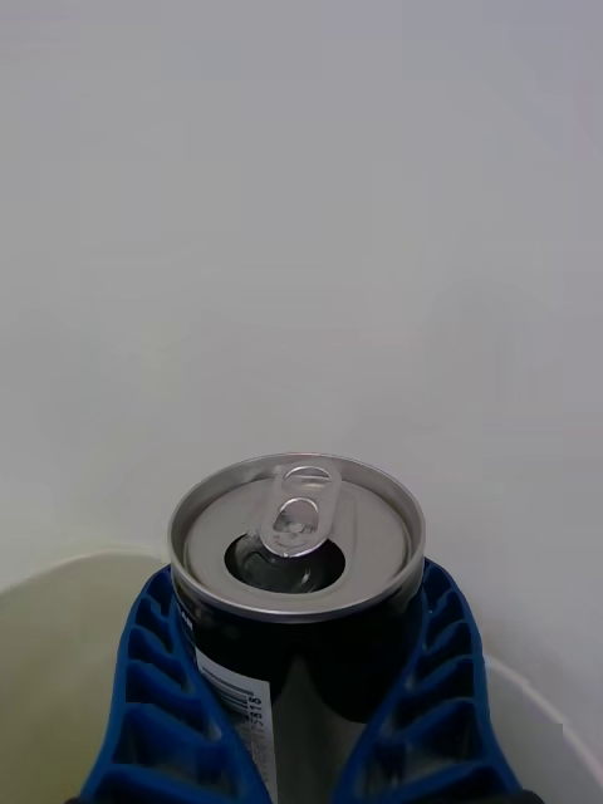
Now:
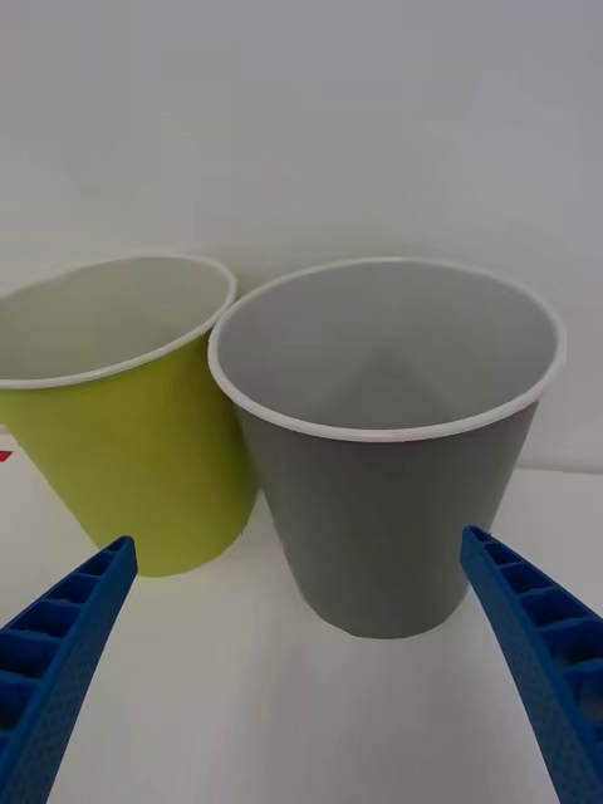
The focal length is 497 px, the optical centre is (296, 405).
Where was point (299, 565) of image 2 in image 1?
out of view
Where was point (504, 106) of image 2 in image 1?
[567, 500]
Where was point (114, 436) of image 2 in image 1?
out of view
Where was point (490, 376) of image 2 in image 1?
out of view
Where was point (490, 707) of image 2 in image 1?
out of view
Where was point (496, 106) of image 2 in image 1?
[558, 499]
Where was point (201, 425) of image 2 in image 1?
out of view
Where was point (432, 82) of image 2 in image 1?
[477, 466]
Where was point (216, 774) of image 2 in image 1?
out of view
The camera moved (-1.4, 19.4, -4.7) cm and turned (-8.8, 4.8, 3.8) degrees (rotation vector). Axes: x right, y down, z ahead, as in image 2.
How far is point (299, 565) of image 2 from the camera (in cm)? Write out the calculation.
Match in image 1: out of view, so can't triangulate
Estimated depth ≈ 36.2 cm
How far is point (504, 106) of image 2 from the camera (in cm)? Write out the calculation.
Match in image 1: (567, 500)
Lens distortion: too large to triangulate
Estimated depth ≈ 31.6 cm
